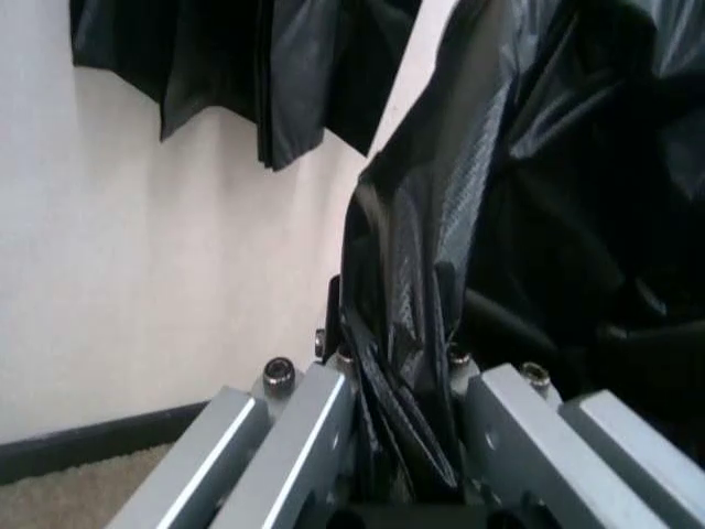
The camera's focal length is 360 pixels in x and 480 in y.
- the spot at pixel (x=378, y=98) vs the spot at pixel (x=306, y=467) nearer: the spot at pixel (x=306, y=467)
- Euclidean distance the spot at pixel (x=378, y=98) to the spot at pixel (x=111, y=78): 9.8 in
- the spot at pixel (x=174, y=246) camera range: 15.9 in
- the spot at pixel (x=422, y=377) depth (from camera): 3.3 in
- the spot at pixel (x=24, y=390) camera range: 15.3 in
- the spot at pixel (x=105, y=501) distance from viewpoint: 17.7 in
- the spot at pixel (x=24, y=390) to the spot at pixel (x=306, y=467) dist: 18.9 in
